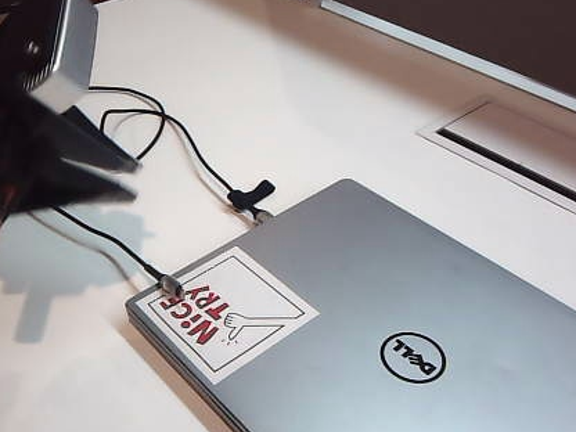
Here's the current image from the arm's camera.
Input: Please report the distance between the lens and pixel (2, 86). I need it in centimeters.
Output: 35.2 cm
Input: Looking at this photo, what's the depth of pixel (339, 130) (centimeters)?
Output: 65.2 cm
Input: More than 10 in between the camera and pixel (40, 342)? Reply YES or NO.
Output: YES
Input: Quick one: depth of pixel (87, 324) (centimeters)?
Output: 43.5 cm
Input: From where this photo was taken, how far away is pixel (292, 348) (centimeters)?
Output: 40.3 cm
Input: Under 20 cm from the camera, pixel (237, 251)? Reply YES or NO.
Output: NO
